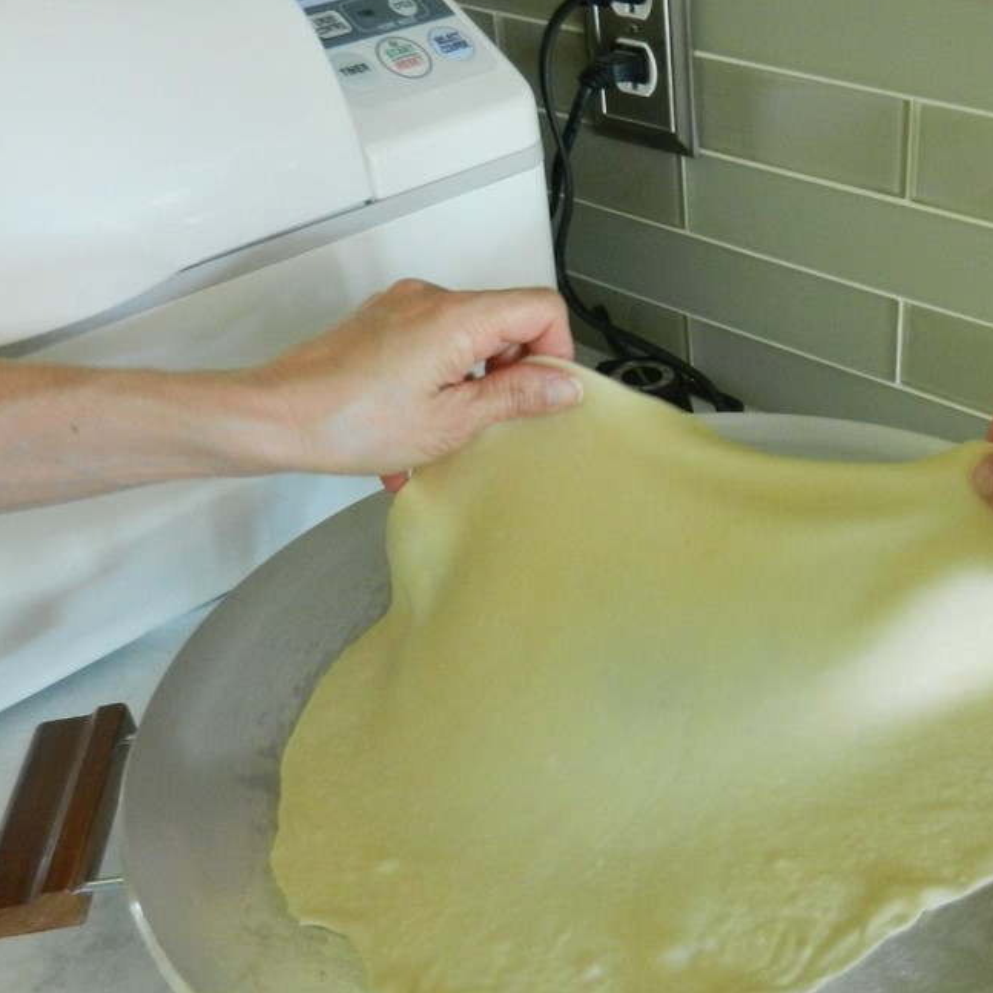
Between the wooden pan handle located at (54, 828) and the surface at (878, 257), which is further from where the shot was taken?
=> the surface at (878, 257)
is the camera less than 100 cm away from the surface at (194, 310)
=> yes
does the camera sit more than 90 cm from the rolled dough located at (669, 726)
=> no
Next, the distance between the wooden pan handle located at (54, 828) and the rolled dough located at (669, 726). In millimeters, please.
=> 230 mm
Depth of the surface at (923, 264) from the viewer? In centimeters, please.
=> 78.8 cm
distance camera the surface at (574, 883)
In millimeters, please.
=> 570 mm
